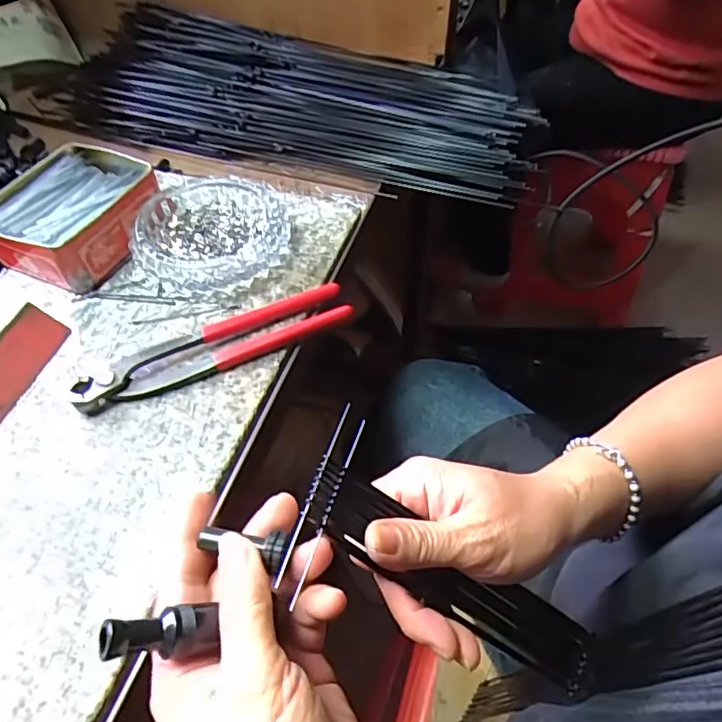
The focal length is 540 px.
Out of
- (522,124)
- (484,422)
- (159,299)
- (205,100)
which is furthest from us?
(205,100)

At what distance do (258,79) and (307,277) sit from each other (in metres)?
0.335

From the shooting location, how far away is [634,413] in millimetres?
325

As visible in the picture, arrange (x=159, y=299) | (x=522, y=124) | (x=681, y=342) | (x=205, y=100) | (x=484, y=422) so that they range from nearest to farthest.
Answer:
(x=159, y=299)
(x=484, y=422)
(x=522, y=124)
(x=205, y=100)
(x=681, y=342)

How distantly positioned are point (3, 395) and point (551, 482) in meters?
0.350

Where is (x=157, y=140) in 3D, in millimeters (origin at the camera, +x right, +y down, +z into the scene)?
(-230, -250, 599)

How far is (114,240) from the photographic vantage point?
0.440 meters

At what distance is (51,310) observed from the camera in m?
0.426

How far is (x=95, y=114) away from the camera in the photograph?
0.631 metres

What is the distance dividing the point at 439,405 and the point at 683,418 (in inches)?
9.32

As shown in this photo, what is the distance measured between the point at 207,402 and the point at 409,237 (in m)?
0.932

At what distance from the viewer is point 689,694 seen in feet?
0.753

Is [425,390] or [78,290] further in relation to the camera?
[425,390]

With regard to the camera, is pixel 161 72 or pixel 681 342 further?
pixel 681 342

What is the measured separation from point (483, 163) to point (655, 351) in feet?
3.610

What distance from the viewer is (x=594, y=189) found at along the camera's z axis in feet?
3.992

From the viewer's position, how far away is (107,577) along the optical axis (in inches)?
11.54

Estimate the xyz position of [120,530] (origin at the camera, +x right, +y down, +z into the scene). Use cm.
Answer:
(-13.9, 9.8, 30.9)

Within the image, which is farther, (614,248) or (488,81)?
(614,248)

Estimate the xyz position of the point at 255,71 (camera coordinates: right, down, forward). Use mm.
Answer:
(-126, -346, 632)

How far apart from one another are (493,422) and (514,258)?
0.950m

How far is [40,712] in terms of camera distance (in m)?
0.255

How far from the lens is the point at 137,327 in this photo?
0.403 m
